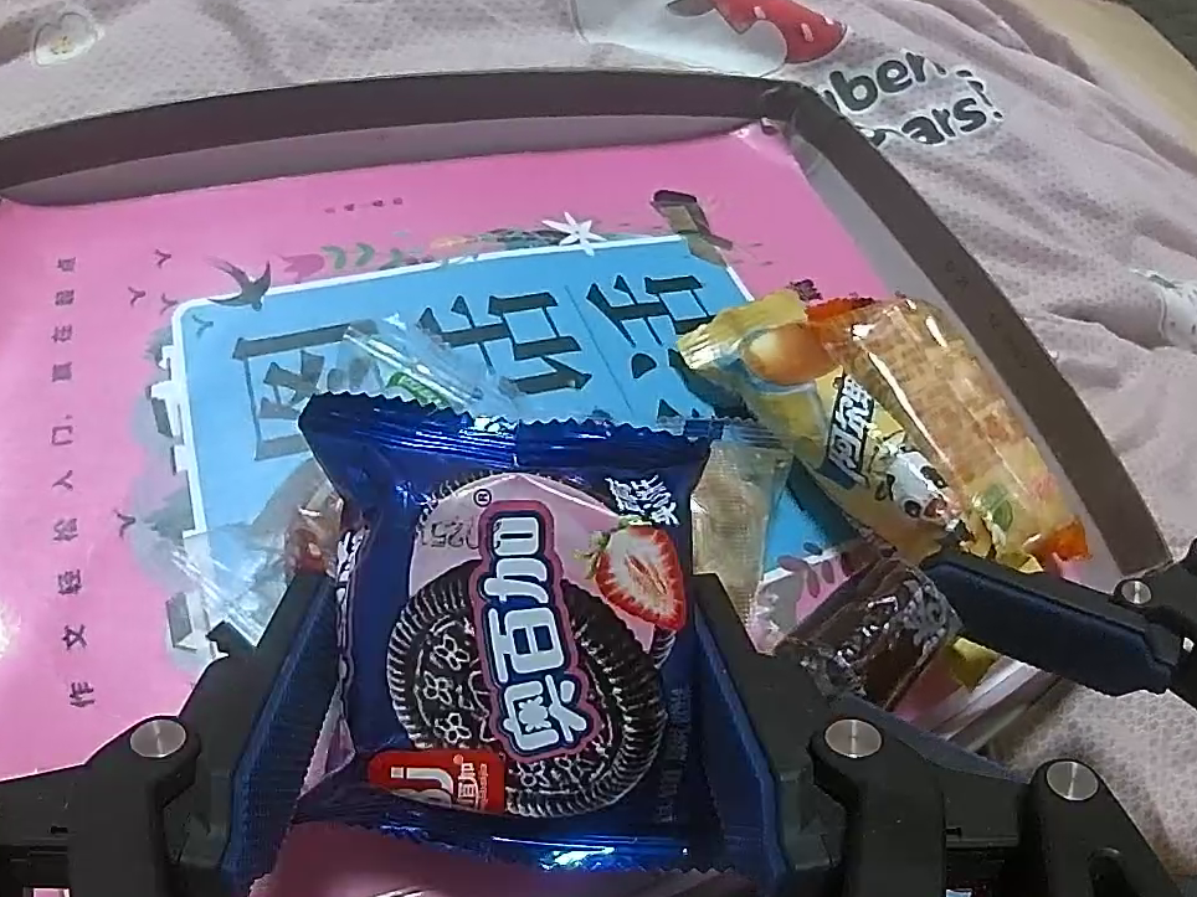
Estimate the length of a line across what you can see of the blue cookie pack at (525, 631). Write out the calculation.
Actual size ~ 4.8 cm
Endpoints: (338, 630), (683, 632)
Size in pixels = sqrt((683 - 338)**2 + (632 - 630)**2) = 345 px
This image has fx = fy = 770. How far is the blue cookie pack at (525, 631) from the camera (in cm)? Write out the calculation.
Depth = focal length * actual size / size in pixels = 770 * 4.8 / 345 = 10.7 cm
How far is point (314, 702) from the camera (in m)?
0.097
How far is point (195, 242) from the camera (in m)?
0.205
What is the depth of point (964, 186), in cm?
28.9
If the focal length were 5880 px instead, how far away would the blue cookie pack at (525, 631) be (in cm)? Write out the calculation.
Depth = focal length * actual size / size in pixels = 5880 * 4.8 / 345 = 81.8 cm
